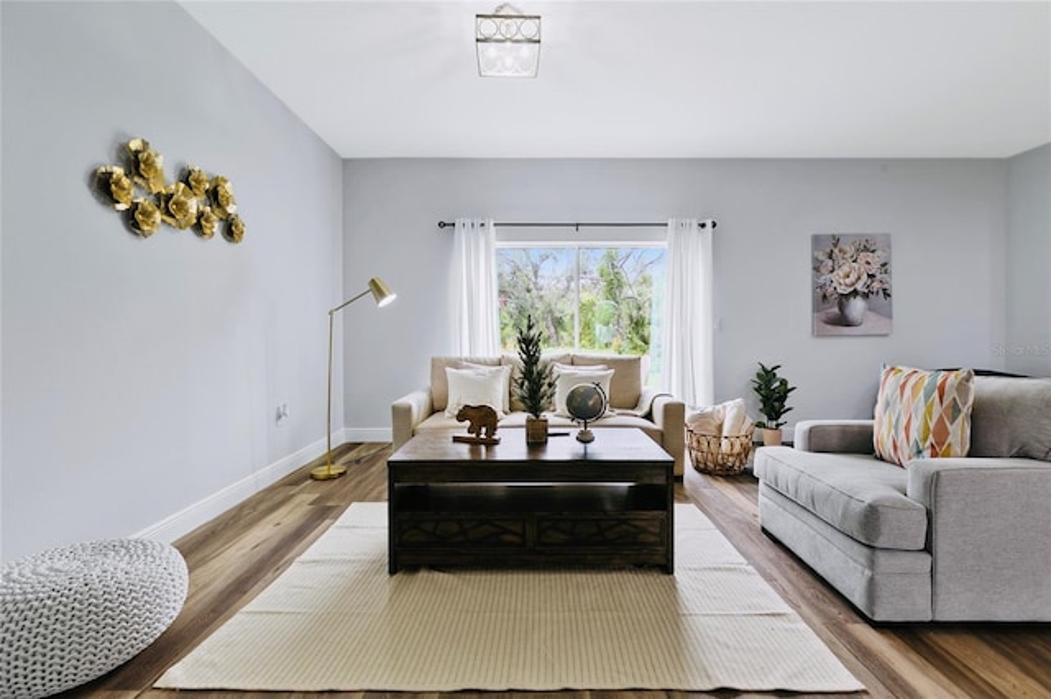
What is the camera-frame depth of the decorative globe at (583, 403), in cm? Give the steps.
Edges: (565, 403), (607, 403)
Actual span parallel to the image plane ≈ 20.3 cm
Span in pixels = 607 − 565 = 42 px
Focal length ≈ 540 px
Distance = focal length × actual span ÷ span in pixels = 540 × 20.3 ÷ 42 = 261.0 cm
